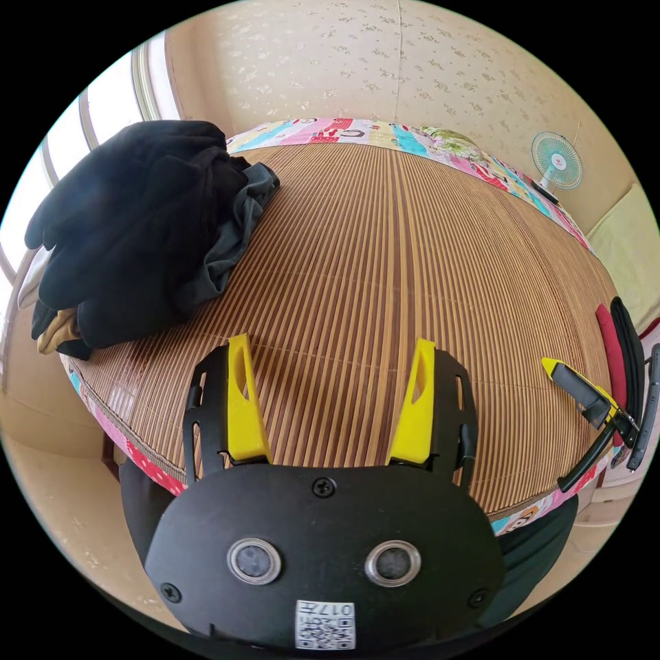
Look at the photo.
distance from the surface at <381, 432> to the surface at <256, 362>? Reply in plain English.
The Euclidean distance from the surface at <381, 432> to the surface at <256, 362> measures 12 cm.

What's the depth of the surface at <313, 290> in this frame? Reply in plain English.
The surface at <313, 290> appears at a camera distance of 19 cm.

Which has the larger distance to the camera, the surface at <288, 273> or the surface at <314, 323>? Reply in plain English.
Comparing how far the surface at <288, 273> and the surface at <314, 323> are from the camera, the farther is the surface at <288, 273>.

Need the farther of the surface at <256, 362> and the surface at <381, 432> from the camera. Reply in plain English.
From the camera's viewpoint, the farther of the surface at <256, 362> and the surface at <381, 432> is the surface at <256, 362>.

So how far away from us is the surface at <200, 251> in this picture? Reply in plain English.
Relative to the camera, the surface at <200, 251> sits at a depth of 16 cm.

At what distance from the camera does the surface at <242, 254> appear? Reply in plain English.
The distance from the camera to the surface at <242, 254> is 22 cm.

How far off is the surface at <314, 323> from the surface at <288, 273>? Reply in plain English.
The distance separating the surface at <288, 273> and the surface at <314, 323> is roughly 7 cm.

